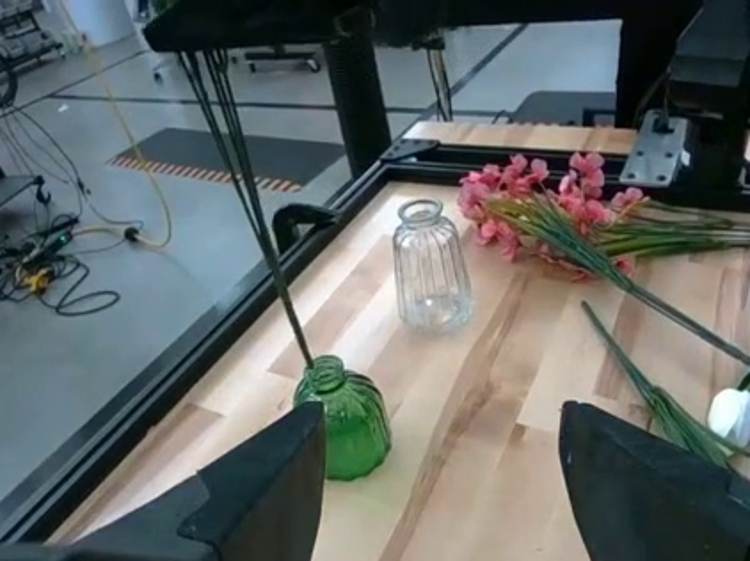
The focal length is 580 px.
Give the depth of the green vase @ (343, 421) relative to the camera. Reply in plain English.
The depth is 37.9 centimetres.
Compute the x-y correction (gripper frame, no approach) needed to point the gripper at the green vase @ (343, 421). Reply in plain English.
It's 4.3 centimetres to the left and 13.4 centimetres down in the gripper's frame.
